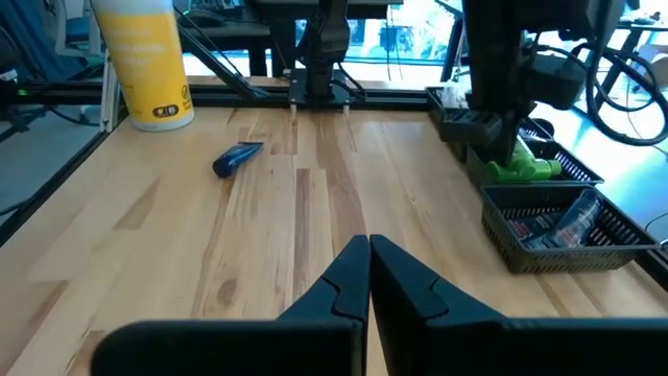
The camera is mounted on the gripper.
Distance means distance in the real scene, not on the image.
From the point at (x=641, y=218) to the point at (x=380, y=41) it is 262.3 cm.
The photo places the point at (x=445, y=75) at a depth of 264.7 cm.
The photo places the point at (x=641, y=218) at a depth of 179.9 cm.
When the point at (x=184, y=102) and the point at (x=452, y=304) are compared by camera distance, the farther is the point at (x=184, y=102).
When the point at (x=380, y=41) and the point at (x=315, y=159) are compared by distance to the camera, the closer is the point at (x=315, y=159).
